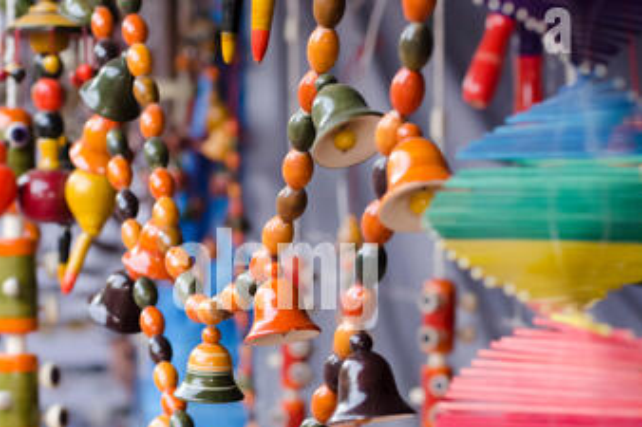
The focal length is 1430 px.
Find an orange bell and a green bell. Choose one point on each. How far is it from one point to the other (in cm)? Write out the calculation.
Orange bell: pixel (413, 183), depth: about 63.4 cm
Green bell: pixel (342, 126), depth: about 68.3 cm
Difference across the image: about 4.3 cm
Depth difference = 68.3 - 63.4 = 4.9 cm
Straight-line distance = sqrt(difference across the image^2 + depth difference^2) = sqrt(4.3^2 + 4.9^2) = 6.5 cm
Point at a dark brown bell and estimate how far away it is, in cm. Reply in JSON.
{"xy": [367, 386], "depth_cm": 67.5}
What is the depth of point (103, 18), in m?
0.85
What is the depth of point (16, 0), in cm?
94.4
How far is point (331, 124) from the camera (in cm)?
67.1
